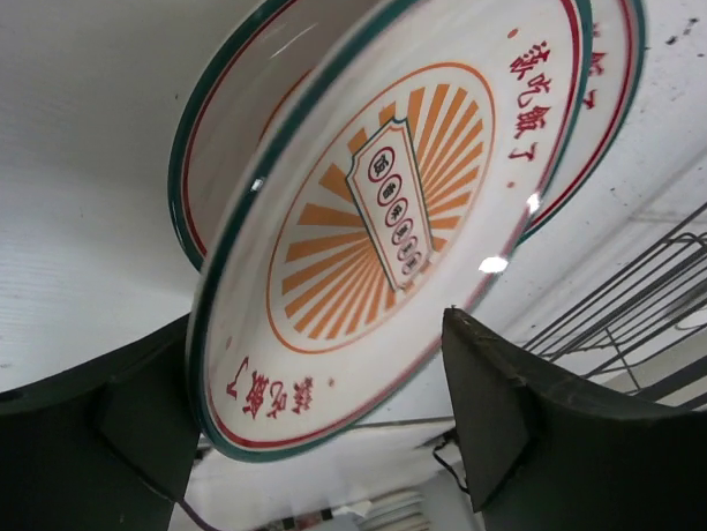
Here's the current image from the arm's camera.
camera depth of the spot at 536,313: 43.8 centimetres
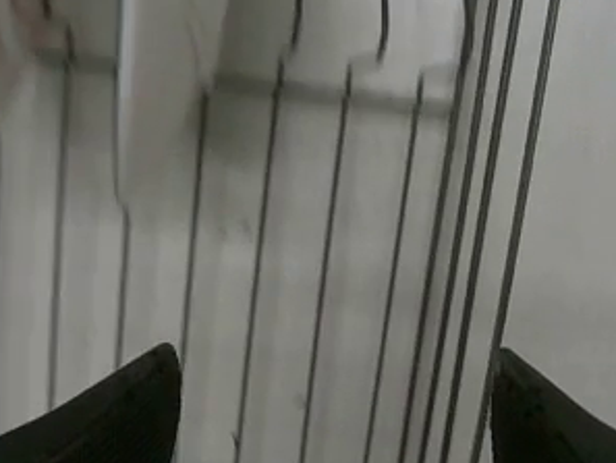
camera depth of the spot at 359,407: 39.1 centimetres
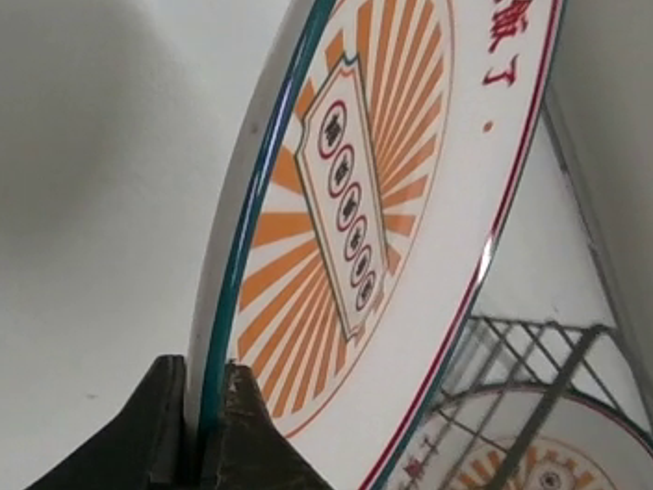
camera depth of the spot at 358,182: 17.7 centimetres
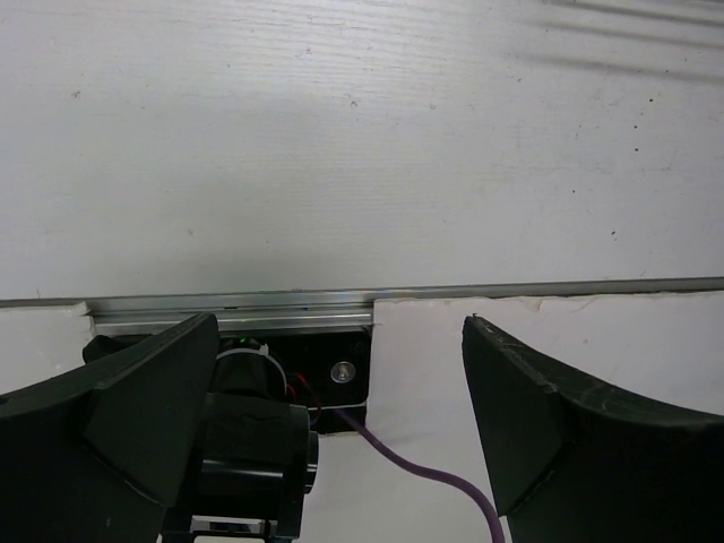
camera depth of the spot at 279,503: 21.5 centimetres
